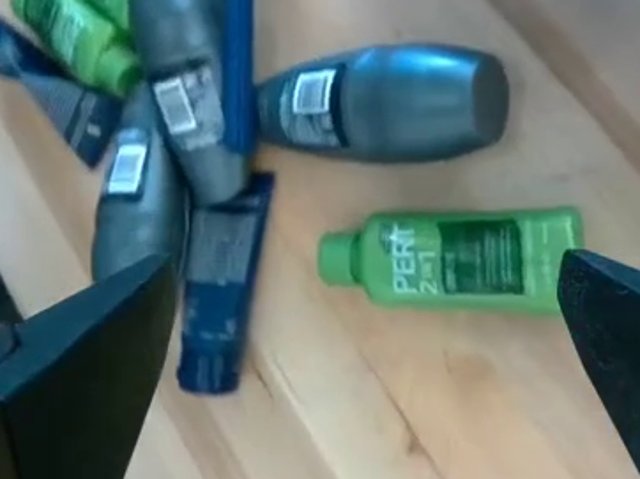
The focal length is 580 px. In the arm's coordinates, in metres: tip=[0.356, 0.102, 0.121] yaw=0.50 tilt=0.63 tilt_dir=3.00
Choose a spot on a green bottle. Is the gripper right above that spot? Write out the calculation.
Green bottle: at (453, 255)
Spot straight below the gripper: (510, 241)
Offset right in the image ≈ -0.020 m
Offset up in the image ≈ -0.006 m
Image right, in the arm's axes = (cos(yaw), sin(yaw)) = (cos(0.50), sin(0.50)) = (0.878, 0.479)
Image up, in the arm's axes = (-sin(yaw), cos(yaw)) = (-0.479, 0.878)
Move = offset right * image right + offset up * image up = -0.020 * (0.878, 0.479) + (-0.006) * (-0.479, 0.878) = (-0.015, -0.015) m
Target = tip + move = (0.356, 0.102) + (-0.015, -0.015) = (0.341, 0.087) m
Length of the move = sqrt((-0.015)^2 + (-0.015)^2) = 0.021 m
Lined up (within 0.02 m)? 0.021 >= 0.02, so no
